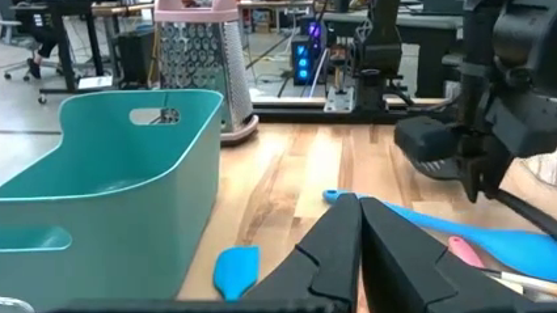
Comparing how far the point at x=505, y=100 and the point at x=323, y=250 are from the camera, the farther is the point at x=505, y=100.
Along the camera's viewing axis, the point at x=205, y=236 is 410mm out.
The distance from the camera to the point at x=387, y=11 is 607mm.
The point at x=414, y=259 has a depth from the camera of 71mm.
Measured in 3D, the distance from the point at x=315, y=240 to the point at x=505, y=100 is 365mm.
distance from the point at x=482, y=132 to the point at x=387, y=11 is roughly 283mm
